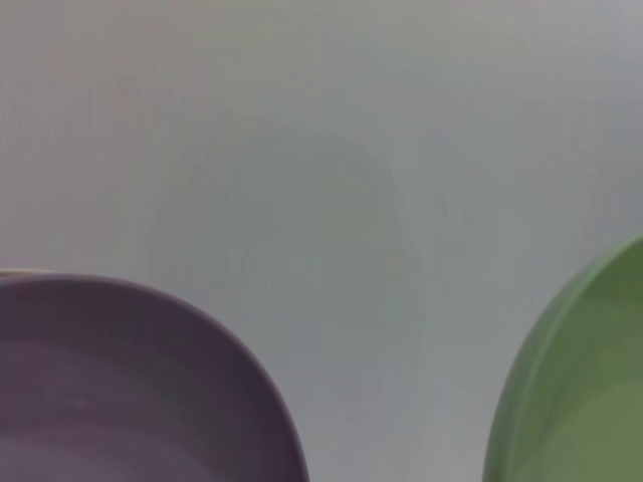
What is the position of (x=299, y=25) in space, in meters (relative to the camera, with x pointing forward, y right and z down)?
(0.457, -0.011, -0.162)

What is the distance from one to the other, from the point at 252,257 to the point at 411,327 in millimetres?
138

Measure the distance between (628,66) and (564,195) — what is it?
5.91 inches

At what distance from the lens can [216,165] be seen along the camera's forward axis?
434mm

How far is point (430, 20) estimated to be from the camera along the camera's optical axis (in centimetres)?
50.0

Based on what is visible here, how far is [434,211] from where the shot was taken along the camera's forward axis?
1.630ft

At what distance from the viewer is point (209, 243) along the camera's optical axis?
429 mm

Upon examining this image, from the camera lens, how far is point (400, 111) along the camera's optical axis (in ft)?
1.60

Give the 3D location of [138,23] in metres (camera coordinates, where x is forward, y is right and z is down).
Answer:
(0.415, -0.119, -0.148)

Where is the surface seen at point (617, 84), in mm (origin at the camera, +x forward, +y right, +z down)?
(575, 281, -148)

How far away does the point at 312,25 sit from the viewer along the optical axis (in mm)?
461

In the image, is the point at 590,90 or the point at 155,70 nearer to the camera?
the point at 155,70

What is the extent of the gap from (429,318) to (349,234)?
0.09m

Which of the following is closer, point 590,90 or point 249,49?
point 249,49

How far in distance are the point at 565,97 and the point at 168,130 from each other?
35.2 centimetres

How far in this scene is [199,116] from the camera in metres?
0.43

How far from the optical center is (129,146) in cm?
41.3

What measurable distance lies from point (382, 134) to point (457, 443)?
25.0cm

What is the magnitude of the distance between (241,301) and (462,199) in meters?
0.20

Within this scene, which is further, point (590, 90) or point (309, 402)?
point (590, 90)

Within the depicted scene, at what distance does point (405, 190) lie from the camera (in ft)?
1.60
